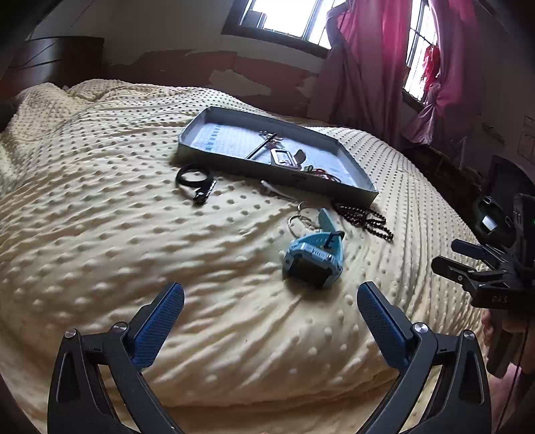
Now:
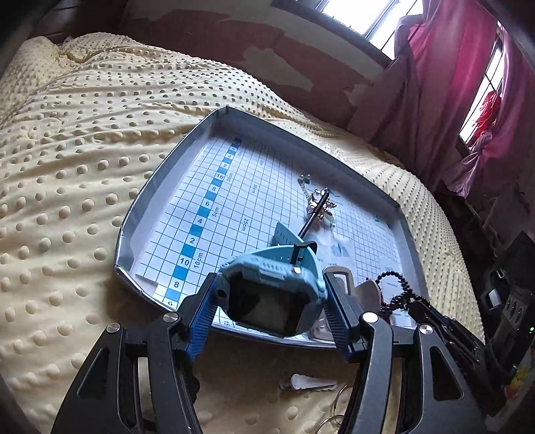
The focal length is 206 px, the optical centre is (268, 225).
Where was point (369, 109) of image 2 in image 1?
[320, 96]
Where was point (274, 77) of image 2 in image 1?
[238, 91]
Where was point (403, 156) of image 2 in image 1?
[362, 127]
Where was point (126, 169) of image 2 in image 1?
[167, 135]
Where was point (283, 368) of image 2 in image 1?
[258, 185]
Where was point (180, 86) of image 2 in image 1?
[178, 103]
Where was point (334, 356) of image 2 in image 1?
[291, 190]
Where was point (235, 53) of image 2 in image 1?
[203, 79]
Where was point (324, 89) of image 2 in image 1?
[280, 91]
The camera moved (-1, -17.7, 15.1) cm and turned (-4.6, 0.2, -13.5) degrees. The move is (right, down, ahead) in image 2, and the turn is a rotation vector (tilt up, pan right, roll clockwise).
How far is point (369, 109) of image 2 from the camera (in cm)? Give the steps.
Same point in image 1: (320, 96)
Lens distortion: too large to triangulate
Estimated depth ≈ 78.7 cm
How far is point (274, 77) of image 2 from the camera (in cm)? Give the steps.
Same point in image 1: (238, 91)
Lens distortion: too large to triangulate
Estimated depth ≈ 79.7 cm
